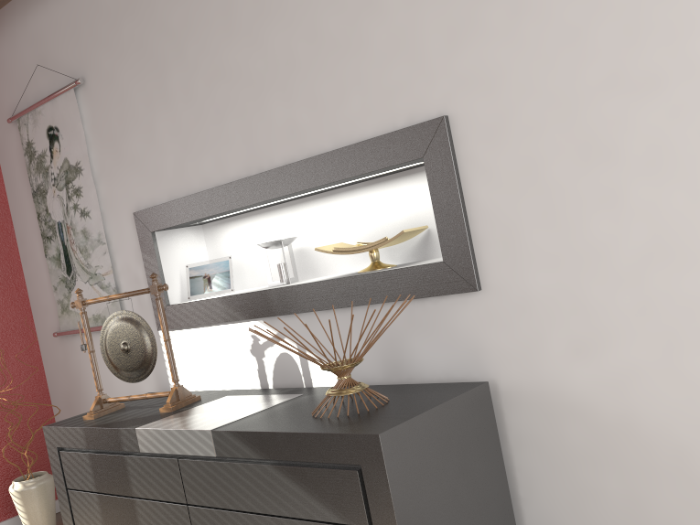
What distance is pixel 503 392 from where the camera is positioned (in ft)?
7.74

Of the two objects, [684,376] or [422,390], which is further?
[422,390]

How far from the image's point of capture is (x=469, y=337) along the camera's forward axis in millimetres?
2405

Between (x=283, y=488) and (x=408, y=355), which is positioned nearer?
(x=283, y=488)

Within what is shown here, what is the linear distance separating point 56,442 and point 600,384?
1.99 meters

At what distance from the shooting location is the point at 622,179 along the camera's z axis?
6.71 feet

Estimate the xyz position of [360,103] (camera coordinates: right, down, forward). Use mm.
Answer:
(30, -494, 2542)

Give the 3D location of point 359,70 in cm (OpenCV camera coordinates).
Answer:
(3, -59, 253)

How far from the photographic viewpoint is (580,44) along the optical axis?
2.06 metres

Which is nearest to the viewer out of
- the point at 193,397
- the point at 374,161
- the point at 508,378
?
the point at 508,378

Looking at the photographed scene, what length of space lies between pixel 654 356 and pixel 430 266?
2.23 feet

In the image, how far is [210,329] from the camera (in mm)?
3197

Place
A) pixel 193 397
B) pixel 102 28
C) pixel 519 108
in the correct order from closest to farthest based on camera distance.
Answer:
1. pixel 519 108
2. pixel 193 397
3. pixel 102 28

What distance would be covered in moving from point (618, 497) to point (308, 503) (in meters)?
0.82

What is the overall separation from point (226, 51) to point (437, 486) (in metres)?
1.69

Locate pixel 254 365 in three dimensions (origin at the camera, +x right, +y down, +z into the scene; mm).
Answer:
(-361, 390, 3054)

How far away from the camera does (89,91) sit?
349 centimetres

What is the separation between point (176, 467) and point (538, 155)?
144 cm

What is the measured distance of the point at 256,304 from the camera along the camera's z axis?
2966mm

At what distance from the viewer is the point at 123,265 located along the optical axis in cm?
353

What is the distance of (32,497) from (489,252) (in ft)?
7.70

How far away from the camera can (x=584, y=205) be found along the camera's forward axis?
6.96ft

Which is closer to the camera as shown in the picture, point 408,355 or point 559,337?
point 559,337
